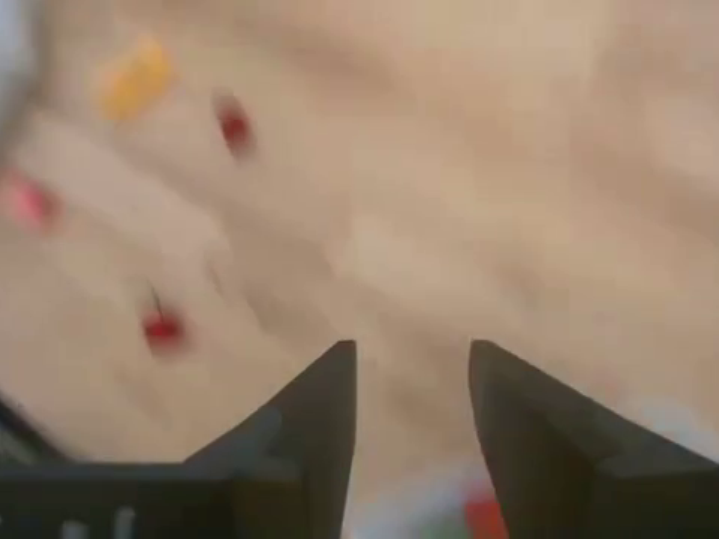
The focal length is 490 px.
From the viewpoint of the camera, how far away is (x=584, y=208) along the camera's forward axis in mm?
279

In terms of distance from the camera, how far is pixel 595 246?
0.900ft

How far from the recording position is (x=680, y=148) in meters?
0.271

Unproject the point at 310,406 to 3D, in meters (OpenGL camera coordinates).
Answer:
(-0.007, -0.020, -0.072)

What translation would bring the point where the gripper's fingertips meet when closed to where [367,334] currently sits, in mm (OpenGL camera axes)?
(-8, -21, -192)

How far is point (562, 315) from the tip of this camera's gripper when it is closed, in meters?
0.195

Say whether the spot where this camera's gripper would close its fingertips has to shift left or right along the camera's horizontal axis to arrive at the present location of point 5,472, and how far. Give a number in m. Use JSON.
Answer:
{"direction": "left", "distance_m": 0.039}

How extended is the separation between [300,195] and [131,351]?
6.37 inches

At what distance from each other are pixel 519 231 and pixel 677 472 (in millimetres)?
254

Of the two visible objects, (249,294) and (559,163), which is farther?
(249,294)

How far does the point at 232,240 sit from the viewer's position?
13.16 inches

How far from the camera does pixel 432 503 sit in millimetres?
277

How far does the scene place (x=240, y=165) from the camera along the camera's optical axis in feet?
1.119

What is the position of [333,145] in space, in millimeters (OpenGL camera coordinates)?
(-17, 83, -325)

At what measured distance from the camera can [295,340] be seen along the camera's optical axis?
0.312 metres

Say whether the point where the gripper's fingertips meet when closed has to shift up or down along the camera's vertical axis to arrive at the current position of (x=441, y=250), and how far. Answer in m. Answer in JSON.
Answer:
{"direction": "up", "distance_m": 0.030}

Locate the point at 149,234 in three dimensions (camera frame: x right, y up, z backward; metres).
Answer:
(-0.152, 0.025, -0.352)

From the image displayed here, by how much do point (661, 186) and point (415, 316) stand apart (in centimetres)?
16.0

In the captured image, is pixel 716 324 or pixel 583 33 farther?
pixel 583 33

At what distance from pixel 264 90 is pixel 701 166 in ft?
0.924

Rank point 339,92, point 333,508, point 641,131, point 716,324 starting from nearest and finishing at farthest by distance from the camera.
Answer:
1. point 333,508
2. point 716,324
3. point 641,131
4. point 339,92

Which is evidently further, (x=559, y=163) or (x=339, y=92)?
(x=339, y=92)

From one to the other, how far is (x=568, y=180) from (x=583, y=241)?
38mm

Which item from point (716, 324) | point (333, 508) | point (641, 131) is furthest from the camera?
point (641, 131)

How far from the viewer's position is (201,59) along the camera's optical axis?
0.364 meters

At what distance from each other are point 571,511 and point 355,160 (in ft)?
0.915

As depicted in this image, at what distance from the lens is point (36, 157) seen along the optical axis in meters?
0.390
